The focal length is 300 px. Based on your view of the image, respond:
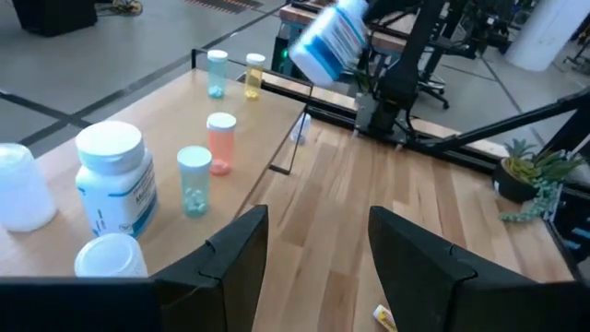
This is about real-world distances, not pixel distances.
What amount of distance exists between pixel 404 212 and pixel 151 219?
43.4 centimetres

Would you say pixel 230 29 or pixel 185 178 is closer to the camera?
pixel 185 178

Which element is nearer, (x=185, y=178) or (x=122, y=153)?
(x=122, y=153)

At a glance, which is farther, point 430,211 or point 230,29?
point 230,29

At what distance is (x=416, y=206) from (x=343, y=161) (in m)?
0.17

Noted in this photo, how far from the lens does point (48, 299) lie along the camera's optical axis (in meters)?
0.03

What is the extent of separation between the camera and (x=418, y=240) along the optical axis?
0.251 feet

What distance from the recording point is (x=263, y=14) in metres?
4.38

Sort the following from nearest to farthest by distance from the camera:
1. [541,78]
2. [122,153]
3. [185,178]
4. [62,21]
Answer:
[122,153]
[185,178]
[62,21]
[541,78]

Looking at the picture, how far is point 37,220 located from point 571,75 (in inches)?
255.39

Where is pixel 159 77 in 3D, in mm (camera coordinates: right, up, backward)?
(-1123, 749, -2433)

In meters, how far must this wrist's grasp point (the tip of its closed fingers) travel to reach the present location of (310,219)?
0.38

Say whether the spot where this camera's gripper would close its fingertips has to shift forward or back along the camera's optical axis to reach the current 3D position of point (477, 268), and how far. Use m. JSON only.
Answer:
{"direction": "back", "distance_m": 0.047}

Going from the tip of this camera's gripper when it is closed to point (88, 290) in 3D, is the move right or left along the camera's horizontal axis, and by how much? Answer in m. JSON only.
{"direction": "left", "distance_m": 0.034}

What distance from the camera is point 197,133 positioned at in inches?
14.16

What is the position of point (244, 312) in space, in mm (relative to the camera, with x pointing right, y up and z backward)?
(-13, -36, -75)

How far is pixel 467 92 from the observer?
3.38 metres

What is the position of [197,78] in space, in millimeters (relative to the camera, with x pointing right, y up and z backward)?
(-155, 140, -466)

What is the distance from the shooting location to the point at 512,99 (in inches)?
136.58

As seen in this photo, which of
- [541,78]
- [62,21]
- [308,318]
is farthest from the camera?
[541,78]

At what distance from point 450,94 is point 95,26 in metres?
3.77

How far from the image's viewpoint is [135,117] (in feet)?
1.18

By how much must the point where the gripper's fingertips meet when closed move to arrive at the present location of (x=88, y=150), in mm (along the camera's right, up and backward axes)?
(-143, 30, -79)

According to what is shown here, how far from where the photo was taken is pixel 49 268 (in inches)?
8.16

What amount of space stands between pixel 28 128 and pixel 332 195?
2.00 meters

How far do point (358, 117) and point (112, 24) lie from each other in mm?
3435

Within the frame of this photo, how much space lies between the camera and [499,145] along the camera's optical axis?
786 mm
